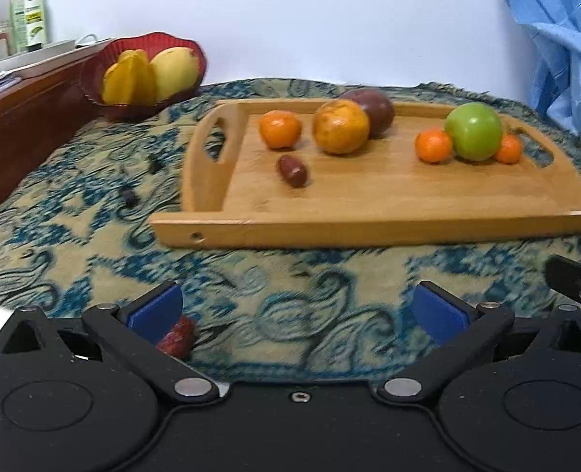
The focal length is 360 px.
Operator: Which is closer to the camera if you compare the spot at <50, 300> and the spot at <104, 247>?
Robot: The spot at <50, 300> is nearer.
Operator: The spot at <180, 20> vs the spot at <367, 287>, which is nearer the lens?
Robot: The nearer one is the spot at <367, 287>.
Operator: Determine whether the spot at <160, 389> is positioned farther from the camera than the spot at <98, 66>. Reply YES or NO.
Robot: NO
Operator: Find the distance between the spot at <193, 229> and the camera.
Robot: Its depth is about 225 mm.
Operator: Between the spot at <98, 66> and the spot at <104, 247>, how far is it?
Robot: That's roughly 432 mm.
